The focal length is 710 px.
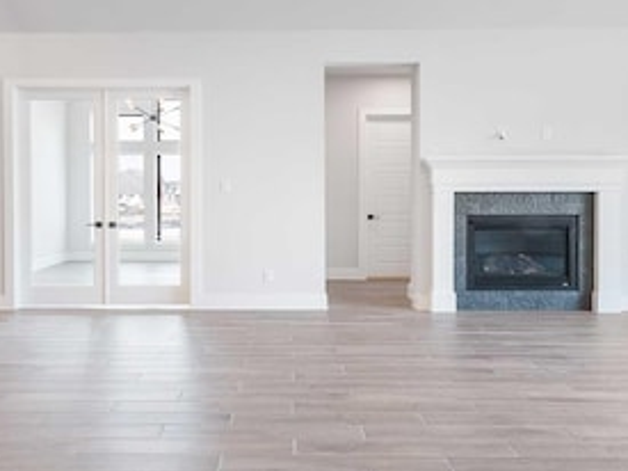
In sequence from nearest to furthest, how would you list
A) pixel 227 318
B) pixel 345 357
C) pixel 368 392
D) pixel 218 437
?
pixel 218 437
pixel 368 392
pixel 345 357
pixel 227 318

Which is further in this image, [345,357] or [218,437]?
[345,357]

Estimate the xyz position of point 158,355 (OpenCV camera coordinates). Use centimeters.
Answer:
(-116, 89, 524)

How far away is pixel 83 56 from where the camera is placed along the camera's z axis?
7.18 m

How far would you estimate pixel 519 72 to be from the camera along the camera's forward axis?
7401mm

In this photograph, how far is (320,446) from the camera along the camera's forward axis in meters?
3.40

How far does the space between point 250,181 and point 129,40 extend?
76.6 inches

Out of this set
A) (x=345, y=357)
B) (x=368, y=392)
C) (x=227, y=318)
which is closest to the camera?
(x=368, y=392)

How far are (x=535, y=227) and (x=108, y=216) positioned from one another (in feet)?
14.8

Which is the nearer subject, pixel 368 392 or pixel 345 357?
pixel 368 392

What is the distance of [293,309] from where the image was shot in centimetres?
733

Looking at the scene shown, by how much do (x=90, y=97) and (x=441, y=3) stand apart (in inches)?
147

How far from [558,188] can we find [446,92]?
1.50 meters

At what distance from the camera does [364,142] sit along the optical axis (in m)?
9.96

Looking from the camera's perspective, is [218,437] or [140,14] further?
[140,14]

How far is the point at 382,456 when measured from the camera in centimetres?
330

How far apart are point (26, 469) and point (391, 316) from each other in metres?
4.44

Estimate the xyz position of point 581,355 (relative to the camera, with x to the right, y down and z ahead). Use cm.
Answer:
(197, 88, 542)

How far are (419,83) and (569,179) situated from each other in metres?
1.82

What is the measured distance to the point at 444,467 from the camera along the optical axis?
3.19 m

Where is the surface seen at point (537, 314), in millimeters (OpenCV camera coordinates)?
(2213, 774, 7227)

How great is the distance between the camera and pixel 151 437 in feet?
11.4

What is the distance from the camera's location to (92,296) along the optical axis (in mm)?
7448
